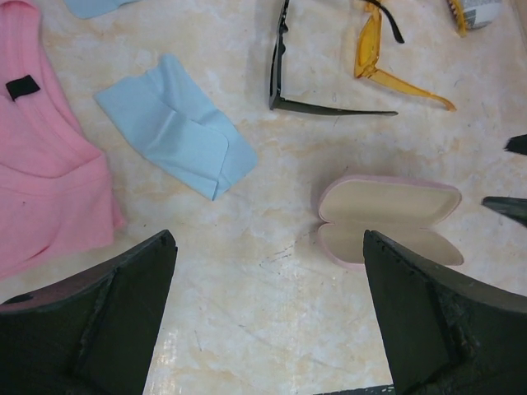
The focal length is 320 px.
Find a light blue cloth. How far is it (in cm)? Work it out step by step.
Position in the image: (160, 110)
Opposite edges: (132, 77), (228, 189)
Apparent span = sqrt((228 - 132)^2 + (189 - 77)^2) = 148 px
Actual span: about 13.6 cm
Depth = focal length * actual span / apparent span = 320 * 13.6 / 148 = 29.4 cm
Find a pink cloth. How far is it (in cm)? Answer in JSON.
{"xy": [59, 209], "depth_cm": 24.3}
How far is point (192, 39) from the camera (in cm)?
31.7
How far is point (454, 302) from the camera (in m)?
0.08
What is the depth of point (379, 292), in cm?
12.8
